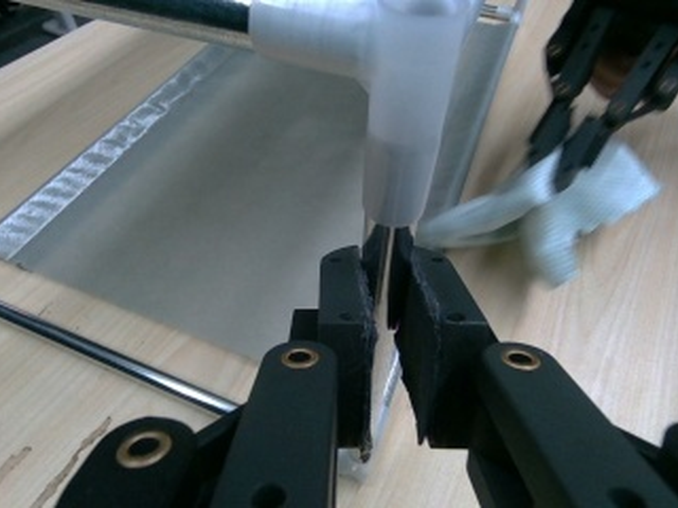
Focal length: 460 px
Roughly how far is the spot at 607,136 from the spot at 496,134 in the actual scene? The distance is about 145 mm.
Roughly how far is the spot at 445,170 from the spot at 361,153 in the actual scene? The distance is about 65 mm.
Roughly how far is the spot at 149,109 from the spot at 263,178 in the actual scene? The distance is about 136 mm.
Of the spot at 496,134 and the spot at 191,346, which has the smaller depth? That's the spot at 191,346.
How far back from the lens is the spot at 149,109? It's 387 mm away.
